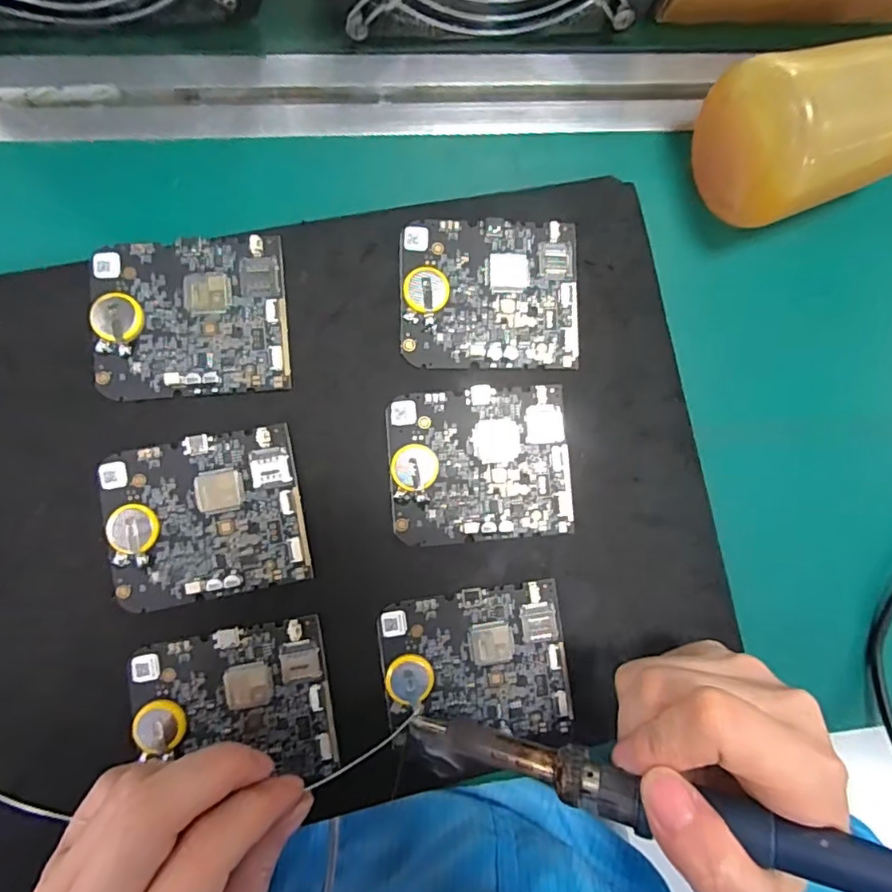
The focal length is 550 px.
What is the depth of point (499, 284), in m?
0.240
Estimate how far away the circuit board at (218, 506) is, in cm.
22.6
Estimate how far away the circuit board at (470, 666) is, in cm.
23.4
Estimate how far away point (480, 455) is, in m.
0.237
